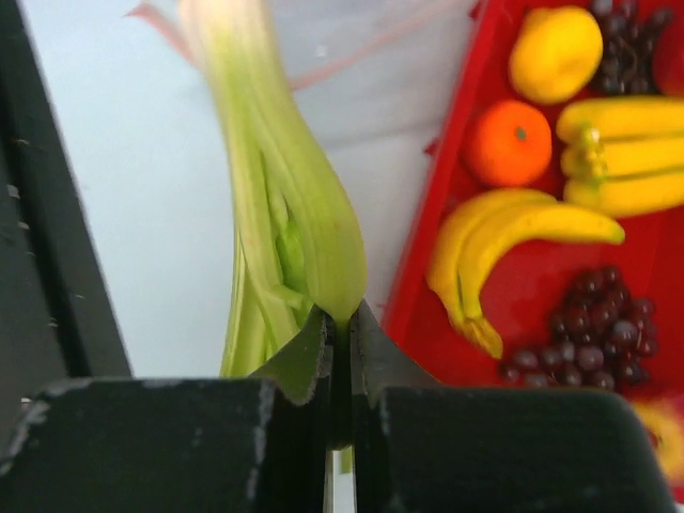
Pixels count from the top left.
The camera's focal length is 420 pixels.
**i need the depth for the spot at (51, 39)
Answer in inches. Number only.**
13.0

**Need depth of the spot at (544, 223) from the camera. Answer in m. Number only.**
0.320

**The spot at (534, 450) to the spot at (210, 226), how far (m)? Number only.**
0.340

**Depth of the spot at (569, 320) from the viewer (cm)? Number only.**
36.1

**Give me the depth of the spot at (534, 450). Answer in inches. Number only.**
1.2

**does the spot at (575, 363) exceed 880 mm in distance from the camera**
no

